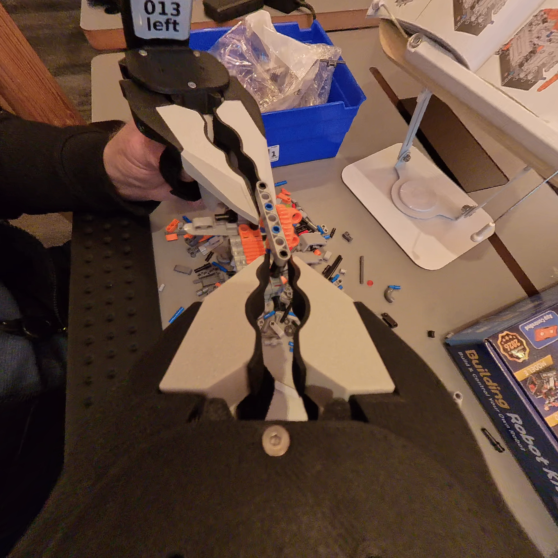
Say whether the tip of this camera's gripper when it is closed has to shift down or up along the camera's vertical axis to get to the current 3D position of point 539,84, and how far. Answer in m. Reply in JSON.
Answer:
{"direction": "up", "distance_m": 0.154}

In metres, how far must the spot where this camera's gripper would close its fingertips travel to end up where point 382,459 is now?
0.119

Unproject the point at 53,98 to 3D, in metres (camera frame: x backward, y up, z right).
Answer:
(-0.543, 0.419, -0.523)

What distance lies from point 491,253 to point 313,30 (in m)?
0.473

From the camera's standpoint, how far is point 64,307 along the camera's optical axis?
0.300 m

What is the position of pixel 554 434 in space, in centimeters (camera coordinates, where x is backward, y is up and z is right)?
(-21.8, -14.5, 25.7)

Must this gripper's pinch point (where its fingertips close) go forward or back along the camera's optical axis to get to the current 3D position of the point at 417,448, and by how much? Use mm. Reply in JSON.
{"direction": "back", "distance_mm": 104}

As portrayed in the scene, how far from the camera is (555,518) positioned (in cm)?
23.9

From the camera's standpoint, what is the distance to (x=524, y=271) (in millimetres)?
351

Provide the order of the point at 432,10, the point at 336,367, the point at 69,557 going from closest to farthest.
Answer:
1. the point at 69,557
2. the point at 336,367
3. the point at 432,10

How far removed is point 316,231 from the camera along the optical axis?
356mm

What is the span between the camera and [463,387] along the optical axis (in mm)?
285

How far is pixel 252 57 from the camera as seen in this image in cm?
35.6

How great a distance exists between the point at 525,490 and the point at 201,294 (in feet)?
1.388

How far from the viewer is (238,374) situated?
6.8 cm

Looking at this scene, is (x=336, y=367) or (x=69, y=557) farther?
(x=336, y=367)

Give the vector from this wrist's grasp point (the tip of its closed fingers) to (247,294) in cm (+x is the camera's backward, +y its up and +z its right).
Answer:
(5.5, -2.1, -1.4)

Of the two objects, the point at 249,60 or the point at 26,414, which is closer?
the point at 26,414

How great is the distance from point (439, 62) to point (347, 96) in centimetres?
15.2

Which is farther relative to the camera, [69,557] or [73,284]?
[73,284]

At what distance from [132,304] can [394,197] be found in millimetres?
416

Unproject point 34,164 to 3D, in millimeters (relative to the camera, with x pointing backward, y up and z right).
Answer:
(-266, 130, -278)

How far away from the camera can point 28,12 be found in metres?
1.864

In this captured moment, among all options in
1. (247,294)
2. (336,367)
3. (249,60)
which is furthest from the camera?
(249,60)

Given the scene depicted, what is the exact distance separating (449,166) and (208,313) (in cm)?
52.3

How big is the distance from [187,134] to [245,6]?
24.18 inches

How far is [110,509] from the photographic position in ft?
0.132
